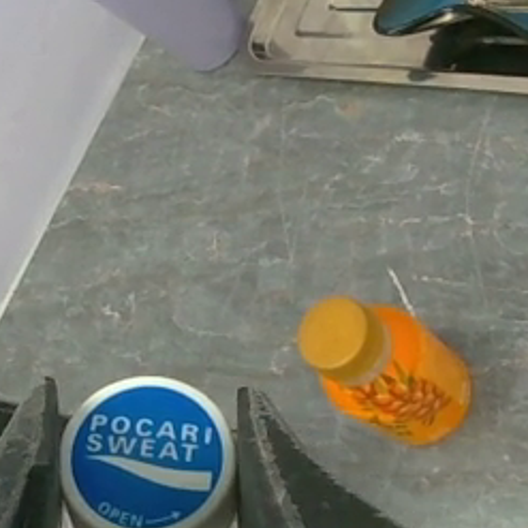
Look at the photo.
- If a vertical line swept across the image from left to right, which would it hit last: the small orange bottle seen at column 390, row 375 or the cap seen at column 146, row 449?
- the small orange bottle
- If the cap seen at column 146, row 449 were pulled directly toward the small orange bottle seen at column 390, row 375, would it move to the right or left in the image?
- right
